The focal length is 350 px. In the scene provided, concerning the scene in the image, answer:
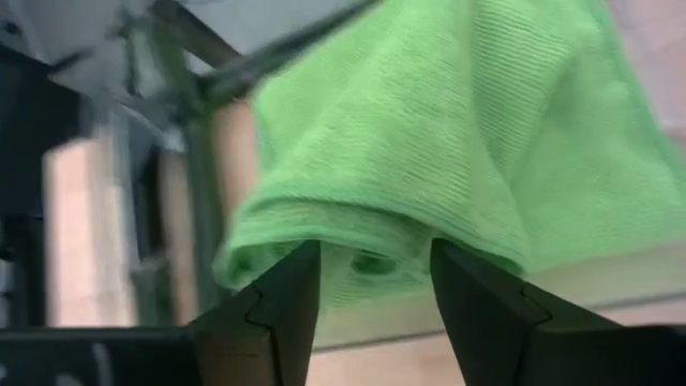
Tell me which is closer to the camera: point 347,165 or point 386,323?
point 347,165

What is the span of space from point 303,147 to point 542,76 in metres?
0.104

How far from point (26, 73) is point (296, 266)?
1686mm

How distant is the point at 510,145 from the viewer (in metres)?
0.147

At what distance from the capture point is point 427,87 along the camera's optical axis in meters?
0.123

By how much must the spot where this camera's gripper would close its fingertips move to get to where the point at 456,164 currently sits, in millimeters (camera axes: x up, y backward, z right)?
(29, -4, 26)

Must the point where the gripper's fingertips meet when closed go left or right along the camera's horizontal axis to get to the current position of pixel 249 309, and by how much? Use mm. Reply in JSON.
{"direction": "left", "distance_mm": 28}

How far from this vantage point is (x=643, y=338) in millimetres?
39

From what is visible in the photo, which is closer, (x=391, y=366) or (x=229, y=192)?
(x=391, y=366)

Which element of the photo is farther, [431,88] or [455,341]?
[431,88]

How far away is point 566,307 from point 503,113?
0.338 feet

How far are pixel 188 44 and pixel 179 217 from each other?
13.2 cm

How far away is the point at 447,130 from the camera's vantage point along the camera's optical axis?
118mm

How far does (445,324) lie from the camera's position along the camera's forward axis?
3.74 inches

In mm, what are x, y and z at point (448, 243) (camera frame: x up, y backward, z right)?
(-14, -100, 30)

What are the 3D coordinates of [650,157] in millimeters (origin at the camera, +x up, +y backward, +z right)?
(18, -157, 139)

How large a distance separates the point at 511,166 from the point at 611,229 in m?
0.059

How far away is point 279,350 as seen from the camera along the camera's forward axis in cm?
6.2

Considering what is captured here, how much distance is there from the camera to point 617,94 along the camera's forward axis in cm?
16.2

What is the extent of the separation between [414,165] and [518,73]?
73 mm

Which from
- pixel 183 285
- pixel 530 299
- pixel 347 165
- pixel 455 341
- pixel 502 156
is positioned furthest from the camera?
pixel 183 285

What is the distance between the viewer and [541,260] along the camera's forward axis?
0.550ft

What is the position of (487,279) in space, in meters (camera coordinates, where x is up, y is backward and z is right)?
(-0.018, -0.076, 0.031)

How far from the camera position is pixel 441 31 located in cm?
13.2

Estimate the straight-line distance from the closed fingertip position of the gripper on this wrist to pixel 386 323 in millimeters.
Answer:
105

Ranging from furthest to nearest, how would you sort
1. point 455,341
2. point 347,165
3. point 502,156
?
1. point 502,156
2. point 347,165
3. point 455,341

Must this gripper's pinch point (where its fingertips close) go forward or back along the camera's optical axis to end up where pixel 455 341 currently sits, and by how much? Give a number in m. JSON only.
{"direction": "back", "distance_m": 0.020}
